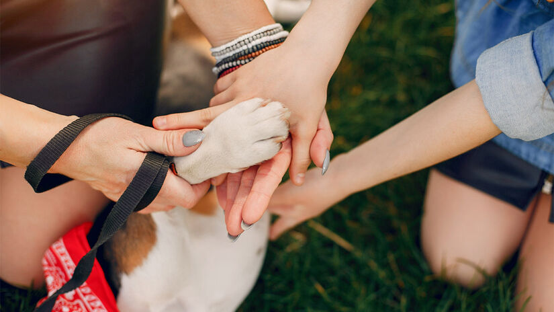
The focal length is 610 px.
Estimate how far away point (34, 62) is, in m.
0.505
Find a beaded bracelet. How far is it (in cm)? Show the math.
Position in the image: (246, 48)
Endpoints: (212, 68), (283, 29)
Apparent size = sqrt((283 - 212)^2 + (68 - 29)^2) = 81 px
Physical size ≈ 7.0 cm
Depth = focal length * physical size / apparent size = 610 * 7.0 / 81 = 52.7 cm
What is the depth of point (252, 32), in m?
0.530
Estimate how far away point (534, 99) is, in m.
0.464
